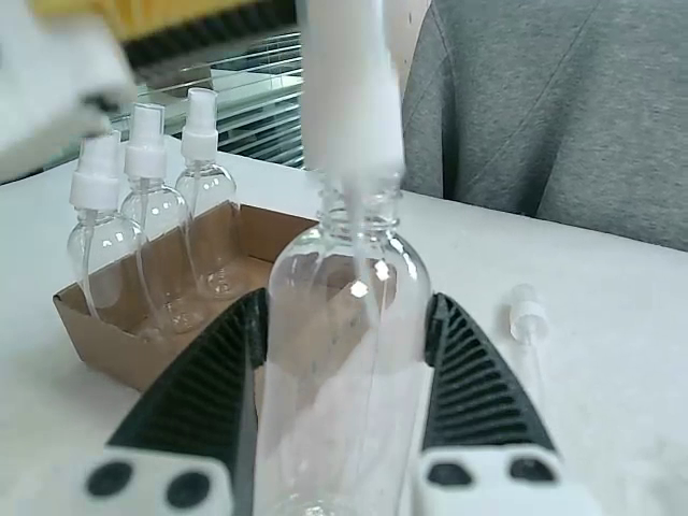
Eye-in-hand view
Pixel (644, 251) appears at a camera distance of 40.9 cm.
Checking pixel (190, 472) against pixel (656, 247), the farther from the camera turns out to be pixel (656, 247).
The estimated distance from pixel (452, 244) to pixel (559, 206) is 10.2 cm.
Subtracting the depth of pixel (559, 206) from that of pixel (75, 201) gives -19.6 cm.
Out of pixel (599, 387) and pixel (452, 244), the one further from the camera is pixel (452, 244).
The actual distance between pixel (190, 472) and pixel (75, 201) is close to 21.8 cm.
